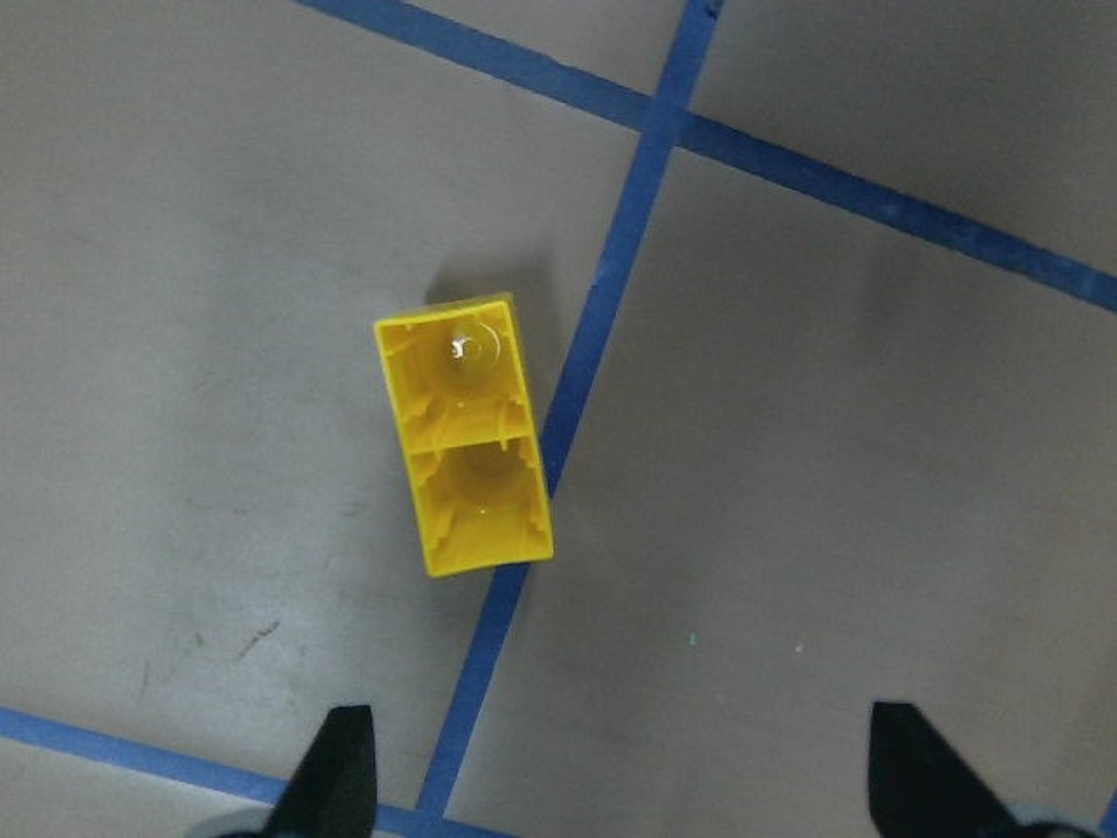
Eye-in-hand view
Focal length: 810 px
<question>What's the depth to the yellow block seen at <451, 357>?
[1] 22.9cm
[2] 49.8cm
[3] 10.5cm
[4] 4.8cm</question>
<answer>1</answer>
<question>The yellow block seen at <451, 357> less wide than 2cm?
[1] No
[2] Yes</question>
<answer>1</answer>
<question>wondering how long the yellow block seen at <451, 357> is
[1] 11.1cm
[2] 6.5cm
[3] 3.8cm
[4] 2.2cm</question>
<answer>2</answer>
